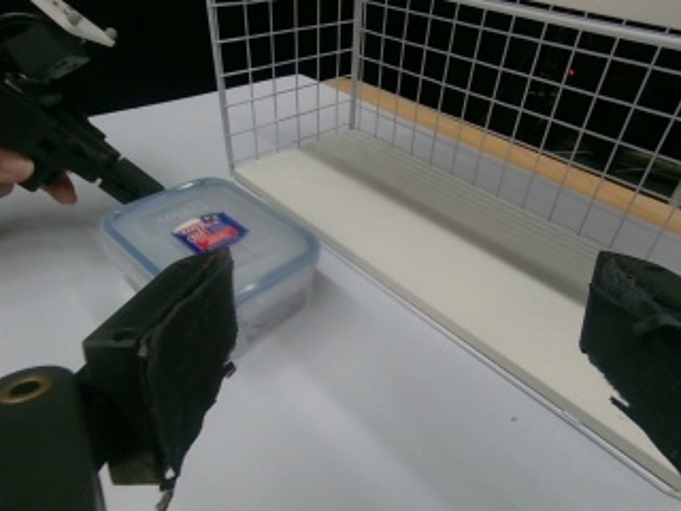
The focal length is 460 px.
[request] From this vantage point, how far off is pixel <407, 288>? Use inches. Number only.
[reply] 12.1
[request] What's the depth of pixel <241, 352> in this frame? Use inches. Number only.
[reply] 10.9
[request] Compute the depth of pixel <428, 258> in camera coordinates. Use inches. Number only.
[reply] 13.1
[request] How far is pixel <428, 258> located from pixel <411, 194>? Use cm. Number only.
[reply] 9.0
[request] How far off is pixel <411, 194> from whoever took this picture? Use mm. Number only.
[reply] 403
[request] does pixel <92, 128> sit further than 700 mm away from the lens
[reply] no
